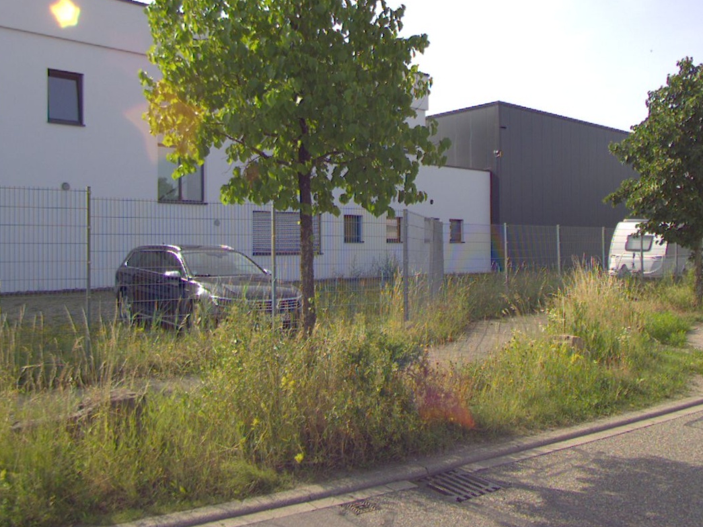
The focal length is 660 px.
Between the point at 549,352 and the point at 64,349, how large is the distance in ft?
18.8

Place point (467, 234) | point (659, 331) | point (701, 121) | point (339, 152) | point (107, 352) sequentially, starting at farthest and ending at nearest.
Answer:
point (467, 234) → point (701, 121) → point (659, 331) → point (107, 352) → point (339, 152)

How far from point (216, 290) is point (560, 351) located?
4.44 meters

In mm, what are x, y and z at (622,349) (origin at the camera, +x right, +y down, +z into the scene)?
(3336, 1015, 8354)

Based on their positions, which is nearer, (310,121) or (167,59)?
(167,59)

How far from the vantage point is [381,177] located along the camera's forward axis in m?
5.21

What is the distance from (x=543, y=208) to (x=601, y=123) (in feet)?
27.8

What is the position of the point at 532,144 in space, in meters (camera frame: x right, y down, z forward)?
(9.66, -6.17, 35.76)

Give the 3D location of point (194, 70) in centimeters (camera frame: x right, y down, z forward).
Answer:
(-118, -138, 485)

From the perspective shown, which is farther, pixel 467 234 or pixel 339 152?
pixel 467 234

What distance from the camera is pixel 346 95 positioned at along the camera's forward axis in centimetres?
487

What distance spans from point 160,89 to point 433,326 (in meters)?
7.53

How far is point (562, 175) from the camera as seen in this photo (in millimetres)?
38002

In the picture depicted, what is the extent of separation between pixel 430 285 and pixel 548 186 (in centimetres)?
2543

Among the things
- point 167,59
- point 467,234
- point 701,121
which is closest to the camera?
point 167,59

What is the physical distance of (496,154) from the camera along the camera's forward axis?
1326 inches

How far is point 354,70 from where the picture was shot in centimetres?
511

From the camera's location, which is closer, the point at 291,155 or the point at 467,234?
the point at 291,155

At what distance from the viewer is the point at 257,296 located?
364 inches

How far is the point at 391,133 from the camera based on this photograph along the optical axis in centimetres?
568

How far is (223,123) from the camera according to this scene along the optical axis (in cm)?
461

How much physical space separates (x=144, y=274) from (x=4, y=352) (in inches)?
70.1

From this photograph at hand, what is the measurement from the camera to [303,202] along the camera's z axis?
5366 mm
